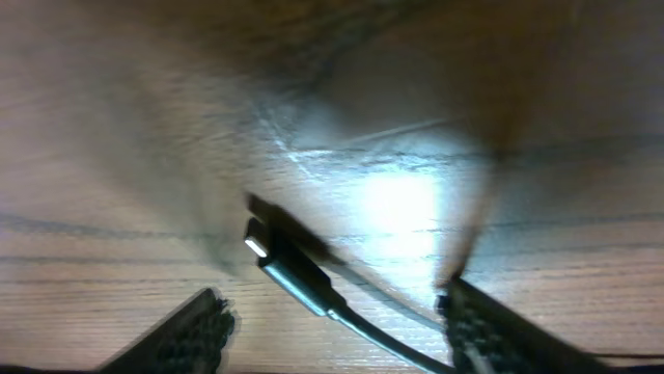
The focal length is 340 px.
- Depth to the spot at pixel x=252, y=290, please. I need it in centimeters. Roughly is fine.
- That's 11 centimeters.
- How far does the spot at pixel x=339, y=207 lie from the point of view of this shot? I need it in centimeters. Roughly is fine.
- It's roughly 7 centimeters from the lens.
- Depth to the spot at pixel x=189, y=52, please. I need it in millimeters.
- Roughly 51 millimeters.
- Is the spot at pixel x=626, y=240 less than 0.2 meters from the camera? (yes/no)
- Yes.
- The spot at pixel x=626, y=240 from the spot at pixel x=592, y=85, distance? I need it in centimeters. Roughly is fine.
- My estimate is 5 centimeters.
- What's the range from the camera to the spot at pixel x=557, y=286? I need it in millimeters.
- Around 90 millimeters.
